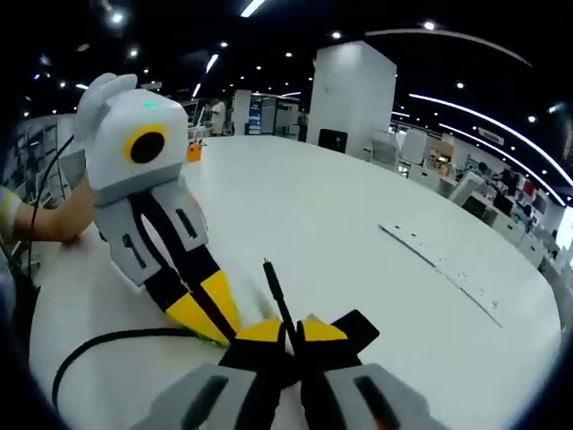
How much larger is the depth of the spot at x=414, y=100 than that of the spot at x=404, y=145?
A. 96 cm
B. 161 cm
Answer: B
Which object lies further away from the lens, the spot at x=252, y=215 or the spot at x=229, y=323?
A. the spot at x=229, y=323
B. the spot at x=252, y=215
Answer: B
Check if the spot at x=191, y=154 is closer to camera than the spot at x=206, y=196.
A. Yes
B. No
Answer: B
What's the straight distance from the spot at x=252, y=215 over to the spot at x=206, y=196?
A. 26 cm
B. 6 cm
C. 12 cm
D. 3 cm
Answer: C
